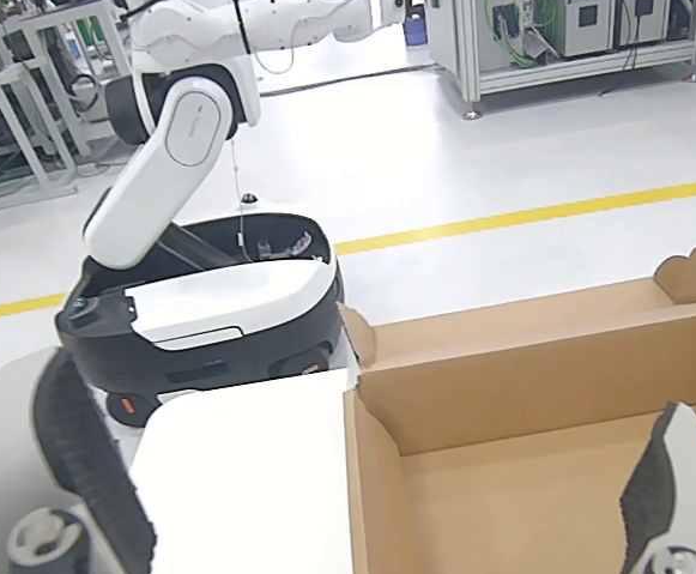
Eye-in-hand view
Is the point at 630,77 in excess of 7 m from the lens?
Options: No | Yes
No
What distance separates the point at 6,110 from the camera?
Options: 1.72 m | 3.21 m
3.21 m
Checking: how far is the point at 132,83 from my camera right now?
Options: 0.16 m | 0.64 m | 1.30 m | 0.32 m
1.30 m
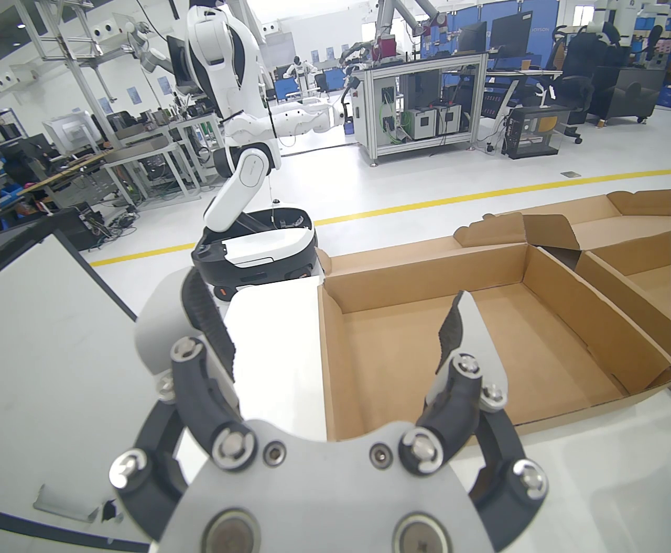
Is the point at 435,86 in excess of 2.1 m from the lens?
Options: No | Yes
Yes
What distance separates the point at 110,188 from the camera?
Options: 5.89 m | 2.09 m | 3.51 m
3.51 m
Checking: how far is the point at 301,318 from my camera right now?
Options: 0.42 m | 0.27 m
0.42 m
